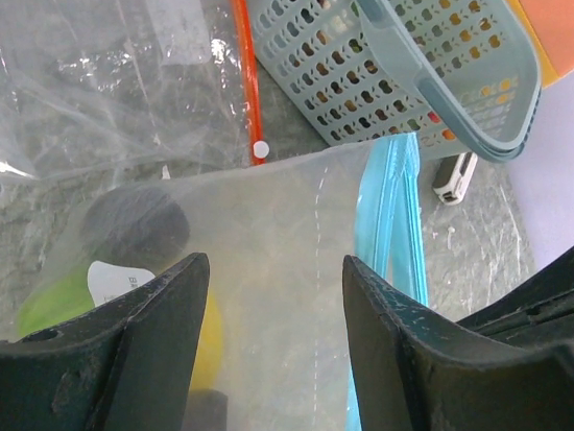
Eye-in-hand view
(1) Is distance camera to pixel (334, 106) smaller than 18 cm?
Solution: no
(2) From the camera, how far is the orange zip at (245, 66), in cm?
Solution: The depth is 38 cm.
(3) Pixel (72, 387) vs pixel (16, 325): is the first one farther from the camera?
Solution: no
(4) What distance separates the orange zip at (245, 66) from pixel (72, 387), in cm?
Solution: Around 36 cm, point to point.
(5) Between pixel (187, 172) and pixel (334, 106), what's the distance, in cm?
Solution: It comes to 16 cm.
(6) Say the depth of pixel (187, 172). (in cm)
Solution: I'd say 37 cm.
